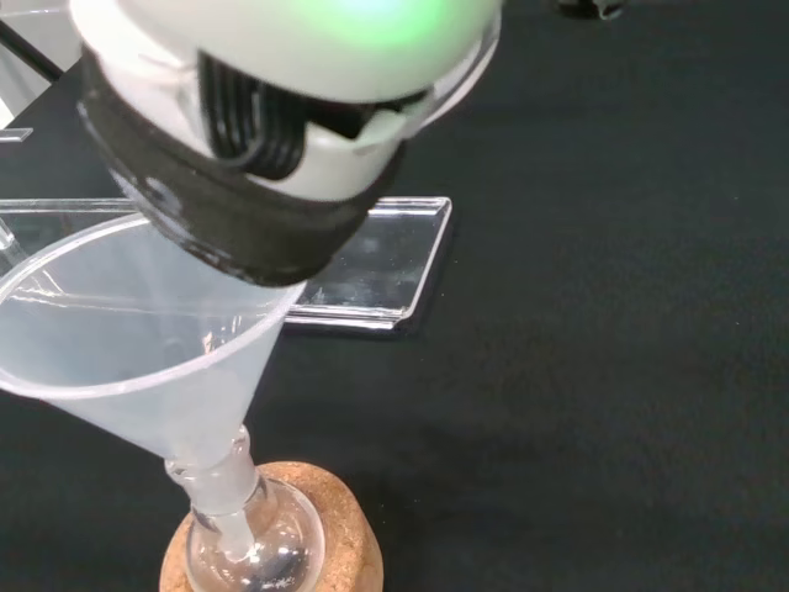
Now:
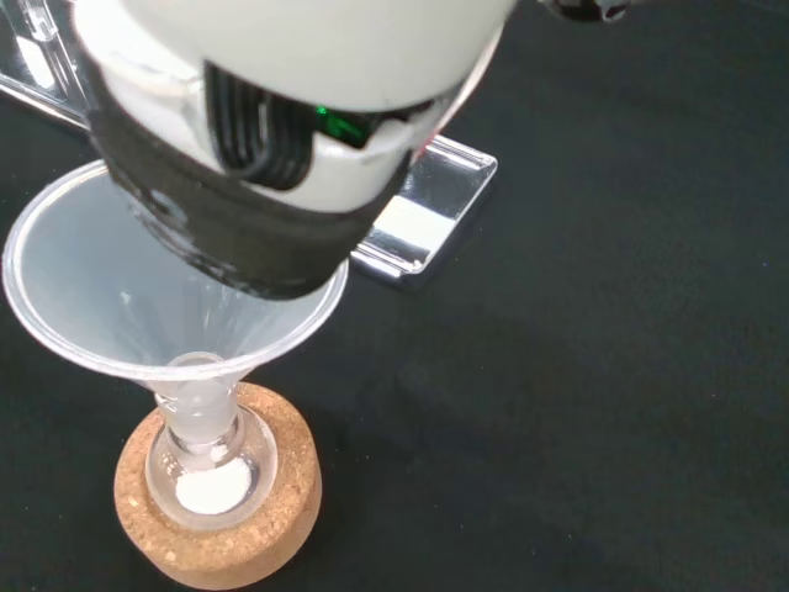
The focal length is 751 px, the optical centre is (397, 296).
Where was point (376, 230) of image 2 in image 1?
[356, 293]
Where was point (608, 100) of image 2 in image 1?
[532, 120]
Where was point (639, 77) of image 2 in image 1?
[553, 92]
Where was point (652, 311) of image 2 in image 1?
[646, 272]
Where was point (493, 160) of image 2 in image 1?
[447, 200]
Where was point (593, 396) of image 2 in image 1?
[620, 366]
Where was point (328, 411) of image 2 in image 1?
[362, 471]
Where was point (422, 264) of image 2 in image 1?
[410, 307]
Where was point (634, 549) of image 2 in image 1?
[720, 493]
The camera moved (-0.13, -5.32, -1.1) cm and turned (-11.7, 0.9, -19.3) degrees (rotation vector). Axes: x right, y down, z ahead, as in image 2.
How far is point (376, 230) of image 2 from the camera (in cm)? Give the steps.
Same point in image 1: (356, 293)
Lens distortion: small
Without the rotation = (356, 293) rotated by (11.7, -0.9, 19.3) degrees = (373, 124)
Shift in y = 124 − 230 = -106 px
Pixels from centre = 124 − 296 = -172 px
Depth = (focal length × move down − pixels from centre × move ahead) / shift = (751 × (-5.32) − (-172) × (-1.1)) / (-106) = (-3995.32 − 189.2) / (-106) = -4184.52 / (-106) = 39.5 cm
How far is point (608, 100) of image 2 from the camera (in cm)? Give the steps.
Same point in image 1: (532, 120)
Lens distortion: small
Without the rotation = (532, 120) rotated by (11.7, -0.9, 19.3) degrees = (609, 10)
Shift in y = 10 − 100 = -90 px
Pixels from centre = 10 − 296 = -286 px
Depth = (focal length × move down − pixels from centre × move ahead) / shift = (751 × (-5.32) − (-286) × (-1.1)) / (-90) = (-3995.32 − 314.6) / (-90) = -4309.92 / (-90) = 47.9 cm
